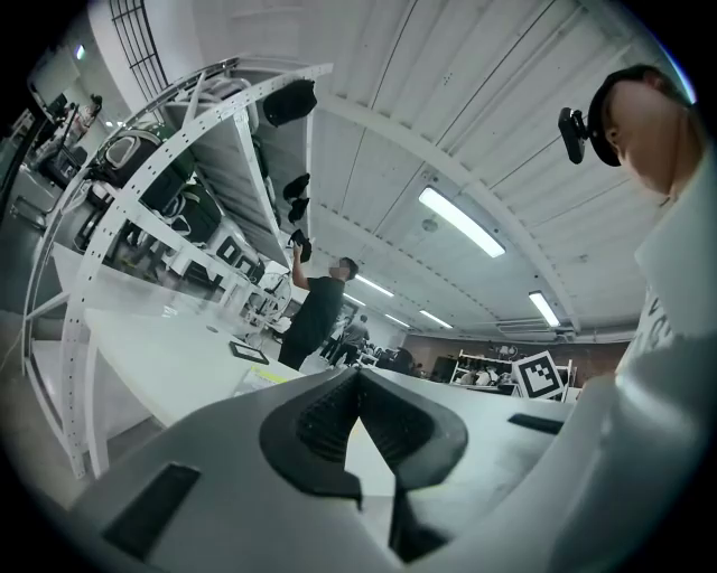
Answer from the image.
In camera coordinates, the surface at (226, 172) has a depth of 66 cm.
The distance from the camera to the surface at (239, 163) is 56 cm.
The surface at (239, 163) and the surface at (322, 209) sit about 260 cm from each other.
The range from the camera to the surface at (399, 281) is 436 cm.
